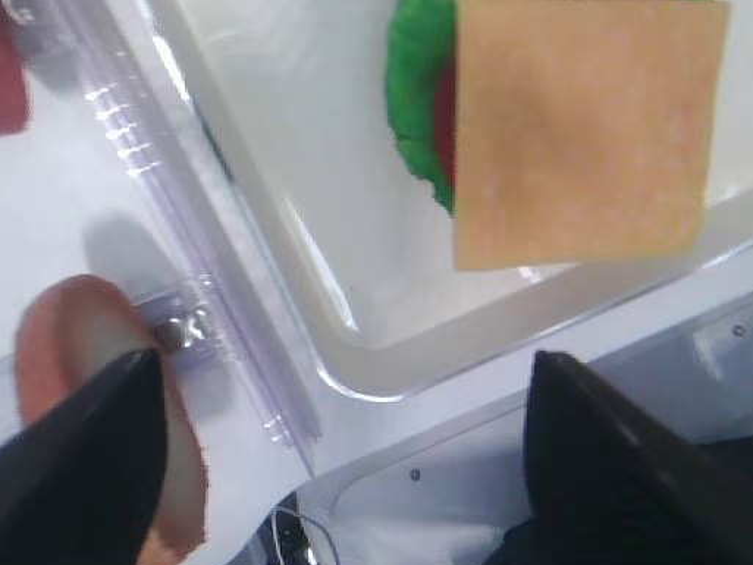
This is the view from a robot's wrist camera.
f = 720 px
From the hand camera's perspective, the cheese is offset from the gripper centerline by 2 cm up.
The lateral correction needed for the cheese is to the right.
